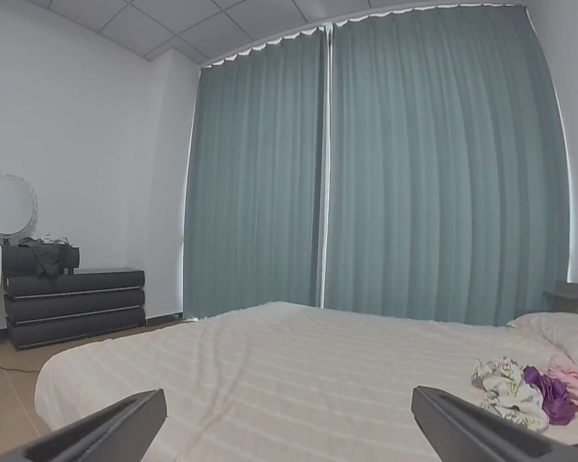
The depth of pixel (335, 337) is 1.11 meters.
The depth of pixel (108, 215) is 2.33 meters.
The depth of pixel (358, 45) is 2.11 meters.
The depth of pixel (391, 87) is 1.97 meters.
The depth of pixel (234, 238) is 2.46 meters.
